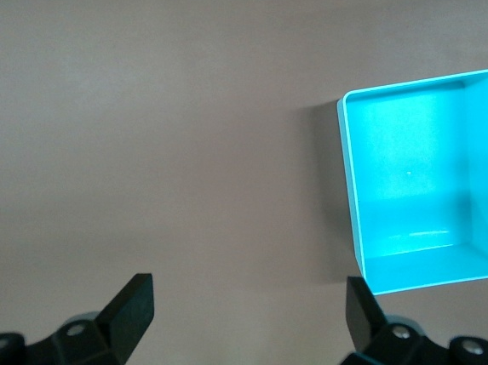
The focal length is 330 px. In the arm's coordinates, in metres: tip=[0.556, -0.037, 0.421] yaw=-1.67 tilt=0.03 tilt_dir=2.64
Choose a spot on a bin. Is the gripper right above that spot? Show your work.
Bin: pixel (358, 220)
Spot straight below the gripper: (269, 160)
Error right in the picture ≈ 0.138 m
Error up in the picture ≈ -0.084 m
Picture right, in the arm's axes = (cos(yaw), sin(yaw)) = (cos(-1.67), sin(-1.67)) = (-0.099, -0.995)
Picture up, in the arm's axes = (-sin(yaw), cos(yaw)) = (0.995, -0.099)
Move = error right × picture right + error up × picture up = 0.138 × (-0.099, -0.995) + (-0.084) × (0.995, -0.099) = (-0.097, -0.129) m
New position = tip + move = (0.556, -0.037) + (-0.097, -0.129) = (0.459, -0.166) m
Length of the move = √((-0.097)² + (-0.129)²) = 0.161 m
Lined up (within 0.02 m)? 0.161 ≥ 0.02, so no
